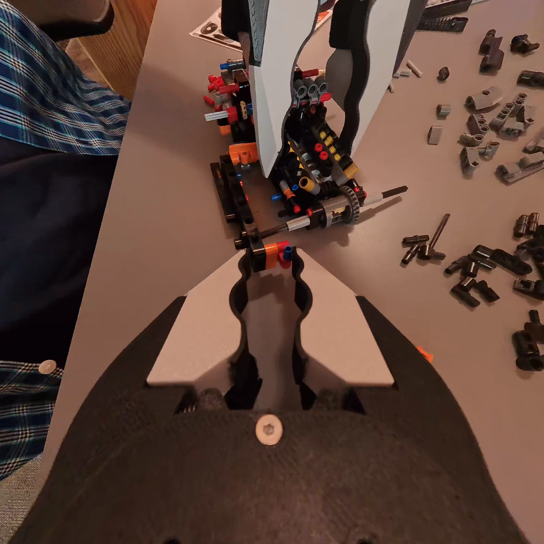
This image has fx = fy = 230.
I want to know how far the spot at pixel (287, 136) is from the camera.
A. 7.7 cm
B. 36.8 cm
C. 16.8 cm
C

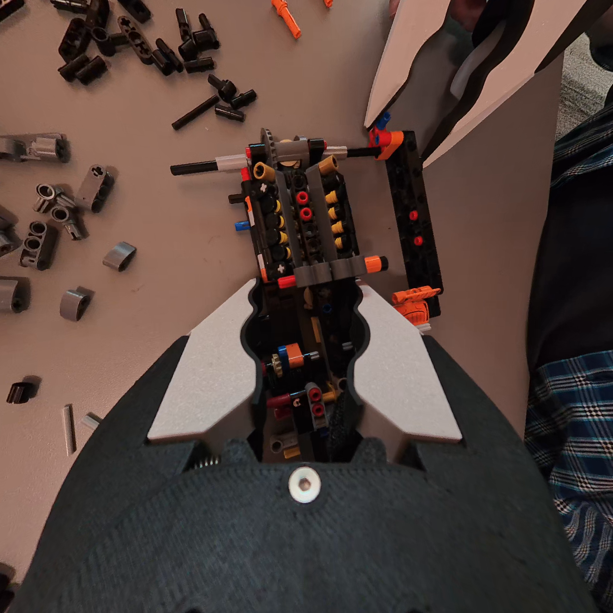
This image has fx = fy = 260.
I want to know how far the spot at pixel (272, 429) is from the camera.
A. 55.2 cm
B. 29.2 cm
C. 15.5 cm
C

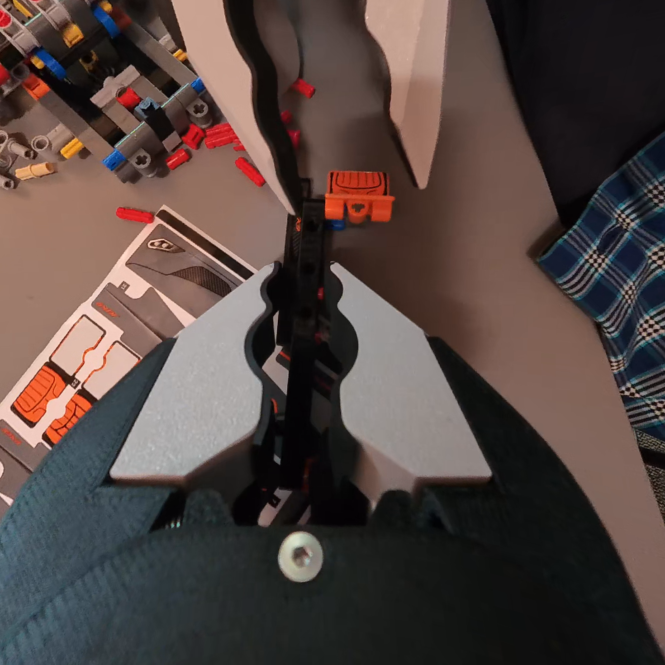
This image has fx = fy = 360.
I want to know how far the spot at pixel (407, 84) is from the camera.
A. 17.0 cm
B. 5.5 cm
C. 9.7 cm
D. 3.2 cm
C

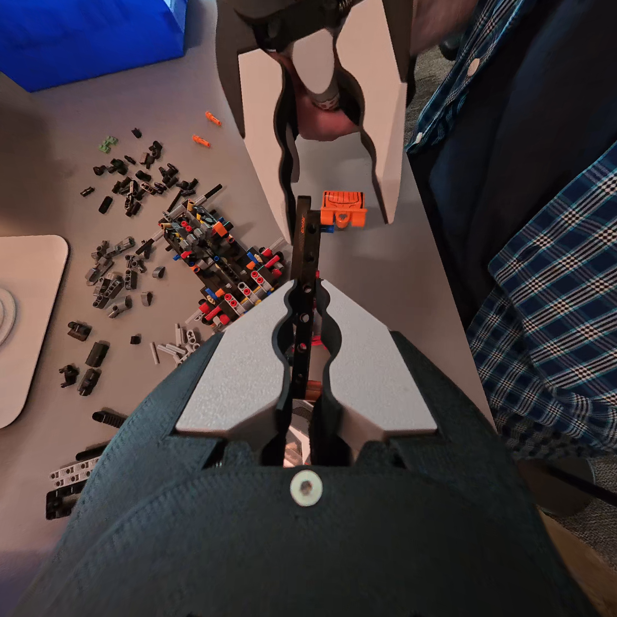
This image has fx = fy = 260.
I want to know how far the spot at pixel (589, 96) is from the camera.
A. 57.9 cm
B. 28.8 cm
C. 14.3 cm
C

